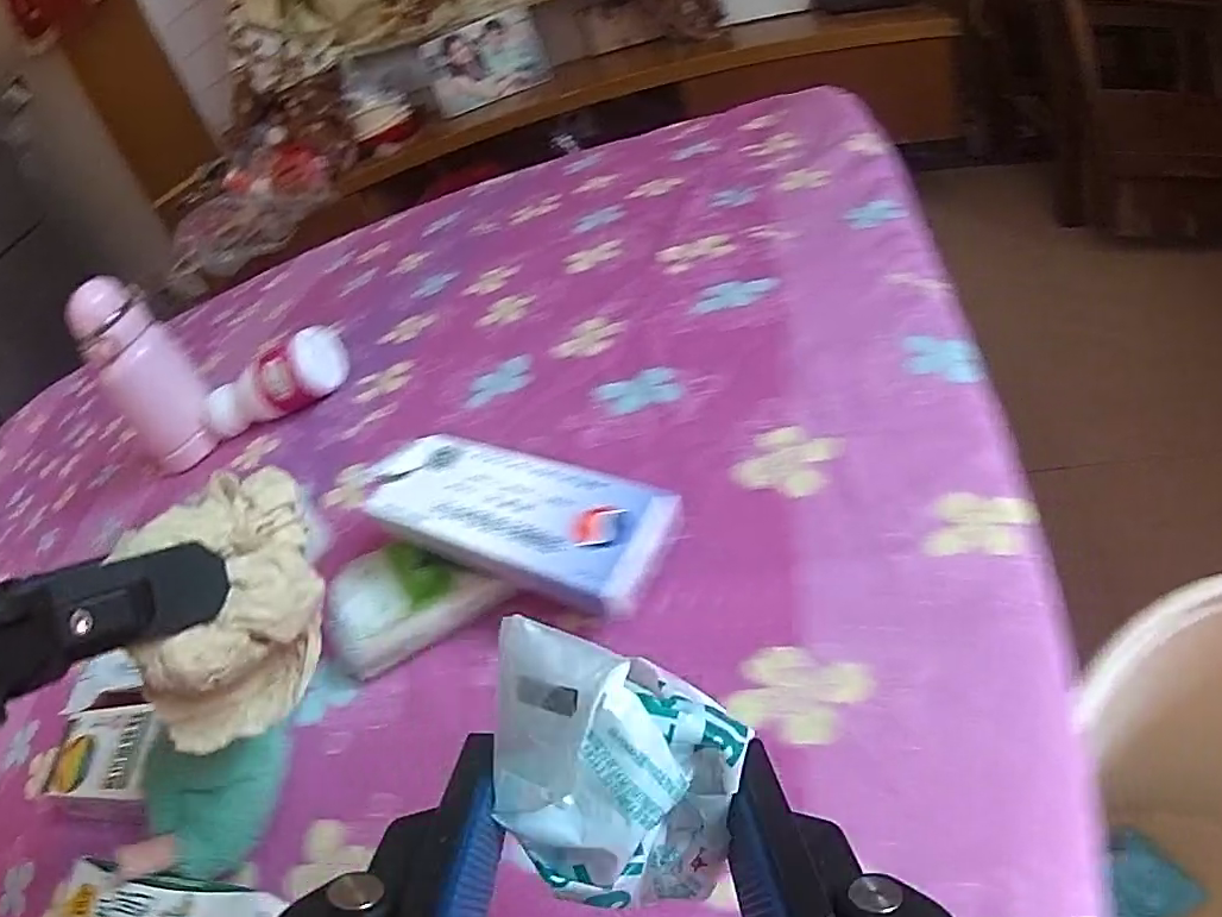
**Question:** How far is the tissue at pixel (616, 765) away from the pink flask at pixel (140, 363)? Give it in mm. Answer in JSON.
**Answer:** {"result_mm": 515}

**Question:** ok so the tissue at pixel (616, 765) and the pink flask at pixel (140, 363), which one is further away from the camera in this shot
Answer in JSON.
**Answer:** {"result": "pink flask"}

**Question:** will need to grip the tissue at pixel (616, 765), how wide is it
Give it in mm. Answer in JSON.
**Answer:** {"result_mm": 34}

